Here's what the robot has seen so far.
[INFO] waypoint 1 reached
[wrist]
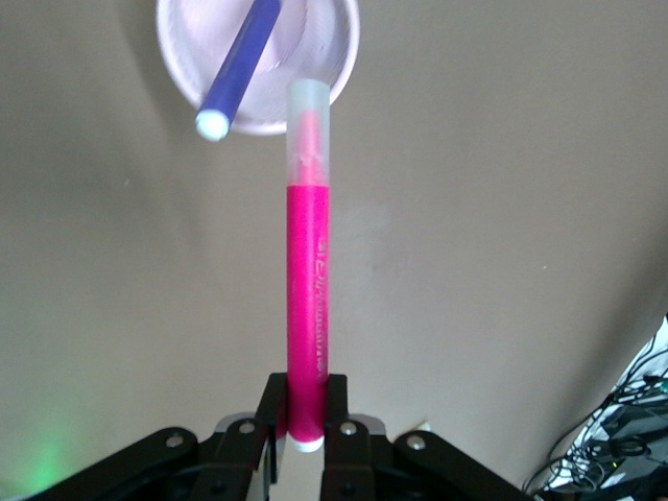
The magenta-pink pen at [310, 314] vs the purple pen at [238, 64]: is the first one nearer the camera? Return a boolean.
True
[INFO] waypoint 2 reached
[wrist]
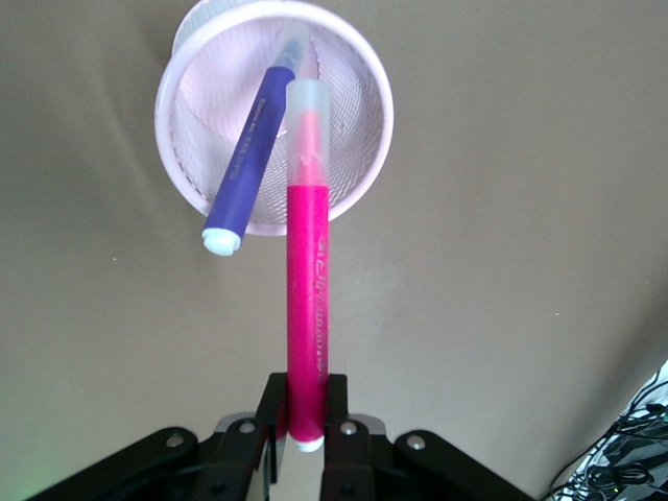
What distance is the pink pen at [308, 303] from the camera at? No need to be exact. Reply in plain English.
The range from the camera to the pink pen at [308, 303] is 0.14 metres.
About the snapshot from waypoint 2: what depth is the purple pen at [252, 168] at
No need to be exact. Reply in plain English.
Judging by eye, the purple pen at [252, 168] is 0.16 metres from the camera.
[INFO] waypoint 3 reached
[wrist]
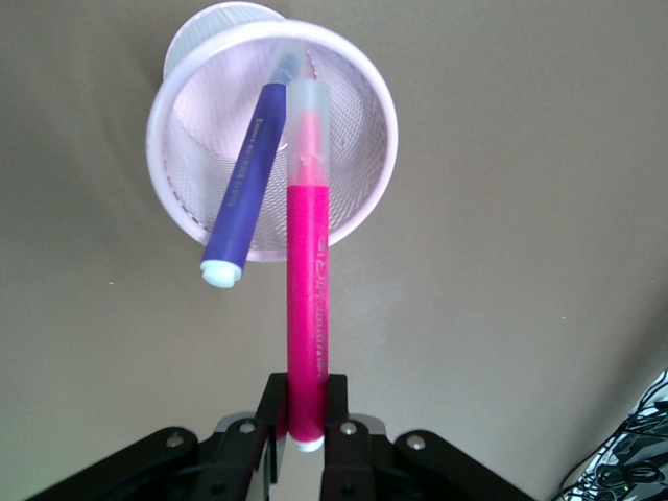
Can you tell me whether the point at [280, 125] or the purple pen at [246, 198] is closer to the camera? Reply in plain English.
The point at [280, 125] and the purple pen at [246, 198] differ in depth, and the closer of them is the purple pen at [246, 198].
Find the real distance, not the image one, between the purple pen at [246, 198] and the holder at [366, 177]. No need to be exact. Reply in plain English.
The real-world distance between the purple pen at [246, 198] and the holder at [366, 177] is approximately 0.05 metres.
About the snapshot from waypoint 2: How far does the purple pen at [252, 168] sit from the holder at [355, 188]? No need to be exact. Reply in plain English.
The real-world distance between the holder at [355, 188] and the purple pen at [252, 168] is approximately 0.05 metres.
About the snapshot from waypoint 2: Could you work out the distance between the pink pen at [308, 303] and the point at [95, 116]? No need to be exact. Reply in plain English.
Going straight from the pink pen at [308, 303] to the point at [95, 116] covers 0.17 metres.
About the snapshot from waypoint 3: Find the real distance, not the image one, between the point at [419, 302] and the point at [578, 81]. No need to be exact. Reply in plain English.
The distance of the point at [419, 302] from the point at [578, 81] is about 0.22 metres.
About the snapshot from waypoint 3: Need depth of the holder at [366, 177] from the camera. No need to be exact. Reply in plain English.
The range from the camera to the holder at [366, 177] is 0.18 metres.
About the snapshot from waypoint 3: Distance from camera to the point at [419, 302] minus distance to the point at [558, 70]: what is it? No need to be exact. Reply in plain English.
How much farther the point at [419, 302] is than the point at [558, 70] from the camera: 0.10 metres.
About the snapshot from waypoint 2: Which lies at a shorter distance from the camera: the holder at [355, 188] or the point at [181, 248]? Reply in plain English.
Comparing the holder at [355, 188] with the point at [181, 248], the nearer to the camera is the holder at [355, 188].
